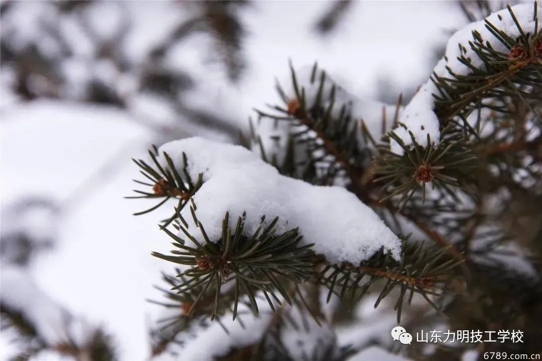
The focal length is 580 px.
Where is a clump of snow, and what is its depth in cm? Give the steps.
Position in the image: (277, 199)
Edge pixels: (158, 150), (399, 248)
Size in the image = sqrt((399 - 158)^2 + (248 - 150)^2) = 260 px
Real size ≈ 11.0 cm
Distance = focal length * real size / size in the image = 580 * 11.0 / 260 = 24.5 cm
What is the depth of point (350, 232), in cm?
24.3
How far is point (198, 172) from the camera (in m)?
0.262
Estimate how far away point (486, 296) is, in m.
0.320
